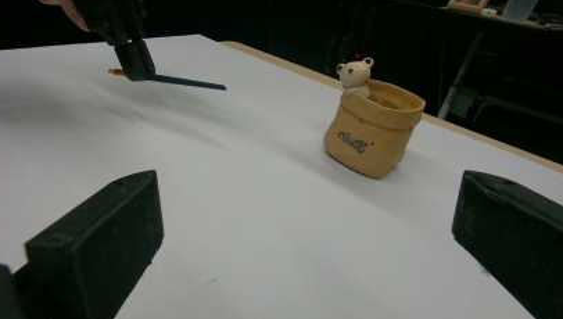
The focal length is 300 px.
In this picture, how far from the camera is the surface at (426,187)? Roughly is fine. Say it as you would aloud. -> three hundred four millimetres
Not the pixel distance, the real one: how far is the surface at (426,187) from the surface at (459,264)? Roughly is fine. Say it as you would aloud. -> ninety-three millimetres
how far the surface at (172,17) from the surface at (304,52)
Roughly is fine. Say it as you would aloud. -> six hundred eighty-eight millimetres
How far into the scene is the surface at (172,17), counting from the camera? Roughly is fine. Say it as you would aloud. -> one thousand two hundred seventy-six millimetres
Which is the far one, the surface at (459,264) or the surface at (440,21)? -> the surface at (440,21)
